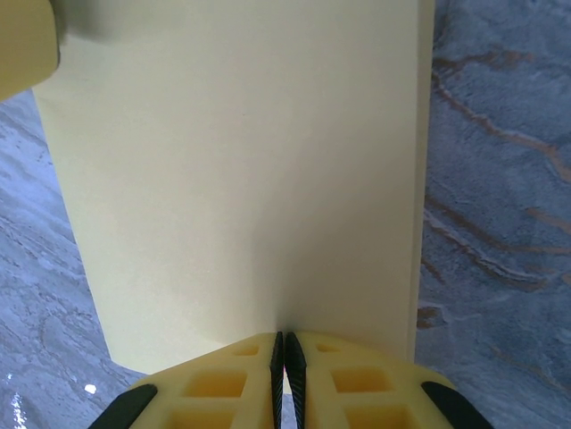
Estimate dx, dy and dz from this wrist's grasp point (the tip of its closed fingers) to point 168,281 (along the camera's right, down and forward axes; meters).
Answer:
(-0.034, -0.017, 0.004)

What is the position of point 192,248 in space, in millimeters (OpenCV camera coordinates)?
(-25, 9, 91)

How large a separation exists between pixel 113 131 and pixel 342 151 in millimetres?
57

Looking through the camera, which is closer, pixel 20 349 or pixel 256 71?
pixel 256 71

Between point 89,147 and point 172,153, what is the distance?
2.6 cm

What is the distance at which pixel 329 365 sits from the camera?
0.230 feet

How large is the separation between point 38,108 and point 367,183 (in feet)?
0.285

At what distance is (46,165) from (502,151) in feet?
0.372

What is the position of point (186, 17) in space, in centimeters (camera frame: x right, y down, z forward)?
(-2.0, -4.0, 7.0)

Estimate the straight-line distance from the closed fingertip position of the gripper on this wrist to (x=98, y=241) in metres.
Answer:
0.063

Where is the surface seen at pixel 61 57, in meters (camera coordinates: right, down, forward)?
(-0.054, -0.037, 0.082)

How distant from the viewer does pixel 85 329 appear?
12.1 cm

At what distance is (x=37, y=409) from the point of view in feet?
0.505

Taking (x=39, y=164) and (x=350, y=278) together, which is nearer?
(x=350, y=278)

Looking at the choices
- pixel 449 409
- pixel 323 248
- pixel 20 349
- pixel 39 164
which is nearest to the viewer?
pixel 449 409

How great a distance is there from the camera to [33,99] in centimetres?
9.2

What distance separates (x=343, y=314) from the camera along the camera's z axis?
0.083 m

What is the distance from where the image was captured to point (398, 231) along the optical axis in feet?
0.235

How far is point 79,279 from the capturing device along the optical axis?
11.2 cm

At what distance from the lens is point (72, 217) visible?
0.102 metres

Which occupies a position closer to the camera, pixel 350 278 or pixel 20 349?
pixel 350 278

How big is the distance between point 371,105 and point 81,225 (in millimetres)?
88

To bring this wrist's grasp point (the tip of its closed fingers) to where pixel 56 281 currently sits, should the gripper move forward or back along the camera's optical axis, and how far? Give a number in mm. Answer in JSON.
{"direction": "forward", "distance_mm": 23}

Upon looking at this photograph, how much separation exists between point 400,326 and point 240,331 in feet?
0.139

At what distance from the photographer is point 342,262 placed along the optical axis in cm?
7.8

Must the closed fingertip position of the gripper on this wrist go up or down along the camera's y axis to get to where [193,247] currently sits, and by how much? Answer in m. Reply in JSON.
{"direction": "up", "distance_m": 0.027}

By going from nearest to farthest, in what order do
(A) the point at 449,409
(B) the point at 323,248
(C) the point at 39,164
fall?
(A) the point at 449,409, (B) the point at 323,248, (C) the point at 39,164
